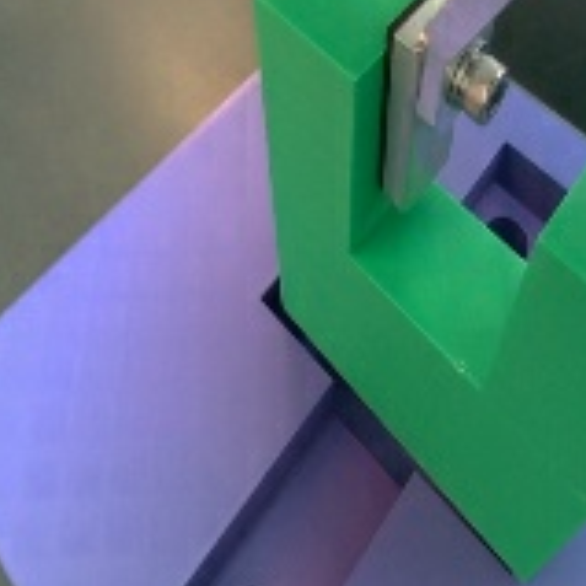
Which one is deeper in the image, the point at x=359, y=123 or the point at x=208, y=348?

The more distant is the point at x=208, y=348.

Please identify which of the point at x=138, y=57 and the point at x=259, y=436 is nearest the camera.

That would be the point at x=259, y=436.

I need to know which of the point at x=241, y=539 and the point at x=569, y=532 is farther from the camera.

That's the point at x=241, y=539.

